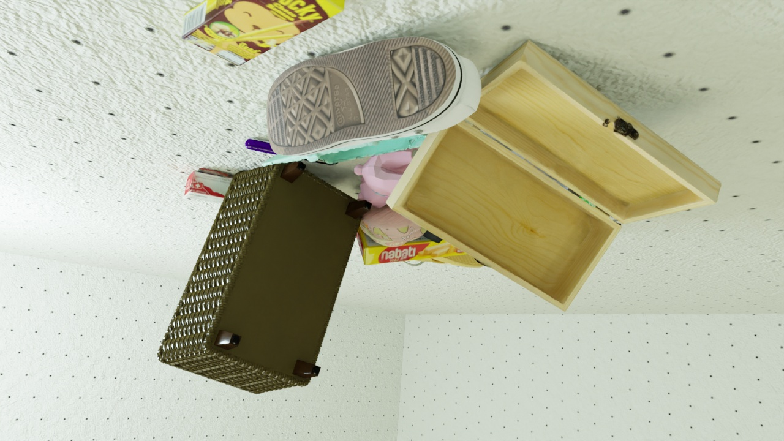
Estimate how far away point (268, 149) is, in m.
0.788
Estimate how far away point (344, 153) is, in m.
0.668
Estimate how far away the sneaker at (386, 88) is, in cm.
55.7
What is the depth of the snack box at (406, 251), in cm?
97.9
